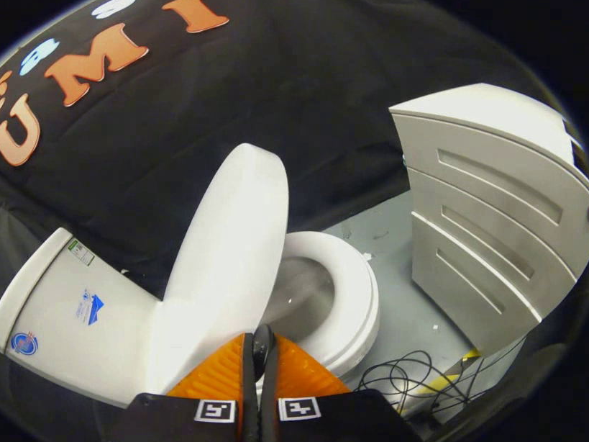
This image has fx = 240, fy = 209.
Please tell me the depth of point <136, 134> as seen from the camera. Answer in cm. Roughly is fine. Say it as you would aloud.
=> sixty-nine centimetres
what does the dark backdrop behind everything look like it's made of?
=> black fabric or sheeting
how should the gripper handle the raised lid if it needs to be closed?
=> Hold it near its free edge and lower it slowly so it doesn't slam.
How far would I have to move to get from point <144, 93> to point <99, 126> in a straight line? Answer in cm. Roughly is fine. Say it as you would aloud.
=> twenty-three centimetres
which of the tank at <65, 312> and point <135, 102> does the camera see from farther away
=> point <135, 102>
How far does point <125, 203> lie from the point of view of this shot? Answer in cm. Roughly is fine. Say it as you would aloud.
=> eighty-two centimetres
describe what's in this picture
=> A gripper with orange fingers is in front of a white toilet with its lid up, with a pale unit with slotted panels to the right, cables on the floor, and a black backdrop with colored letters.
